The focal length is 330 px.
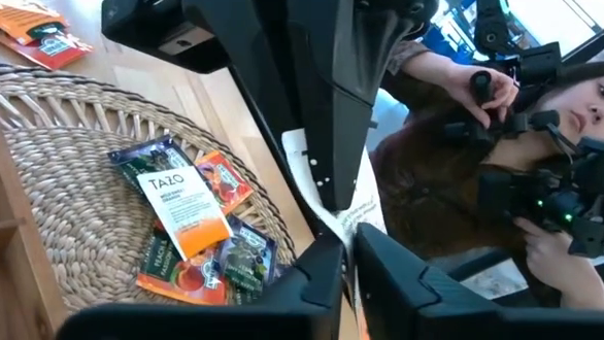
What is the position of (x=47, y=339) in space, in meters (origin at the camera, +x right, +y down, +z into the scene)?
(-0.134, 0.089, 0.178)

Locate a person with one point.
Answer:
(578, 101)

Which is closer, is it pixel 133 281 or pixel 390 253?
pixel 390 253

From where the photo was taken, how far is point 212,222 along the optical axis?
0.321m

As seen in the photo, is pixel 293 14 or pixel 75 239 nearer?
pixel 293 14

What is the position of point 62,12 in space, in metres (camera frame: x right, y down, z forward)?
(-0.253, -0.166, 0.361)

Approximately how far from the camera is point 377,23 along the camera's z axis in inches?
4.51

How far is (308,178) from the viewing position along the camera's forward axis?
0.357 ft

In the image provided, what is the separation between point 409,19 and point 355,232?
0.078 metres

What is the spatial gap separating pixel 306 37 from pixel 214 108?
1.231ft

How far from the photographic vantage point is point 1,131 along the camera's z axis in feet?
0.665

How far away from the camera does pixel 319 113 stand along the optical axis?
10.1 centimetres

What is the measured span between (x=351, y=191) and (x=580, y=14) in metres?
3.778

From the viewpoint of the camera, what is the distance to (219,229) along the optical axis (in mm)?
323

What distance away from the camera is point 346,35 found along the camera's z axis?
0.096 metres

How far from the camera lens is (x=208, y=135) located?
407 mm

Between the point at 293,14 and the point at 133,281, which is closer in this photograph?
the point at 293,14

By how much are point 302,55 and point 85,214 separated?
0.787 feet
